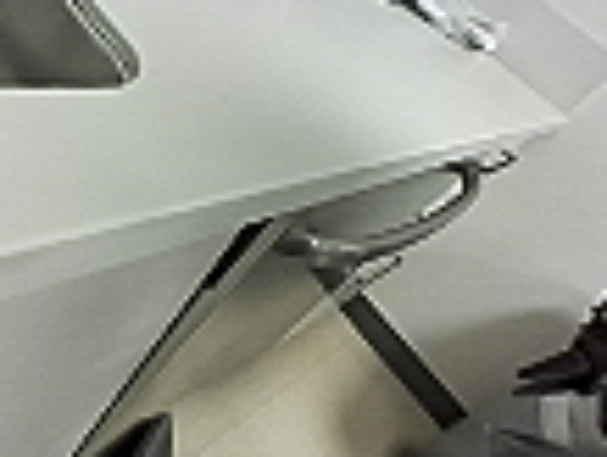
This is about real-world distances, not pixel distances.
| point 214,409 ↔ point 598,125 distance | 1.15 m |
| camera-to-point 286,169 distance | 0.38 m |
| point 203,415 depth estimate | 1.21 m |
| point 214,437 camera range | 1.19 m |
| point 598,125 camera range | 1.28 m |
| more distant: point 459,287 or point 214,409 | point 459,287 |
